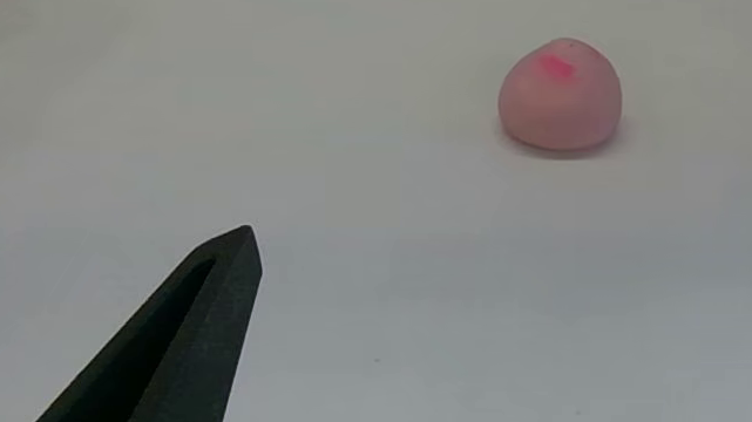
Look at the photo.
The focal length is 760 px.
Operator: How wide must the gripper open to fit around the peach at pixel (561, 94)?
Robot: 6.2 cm
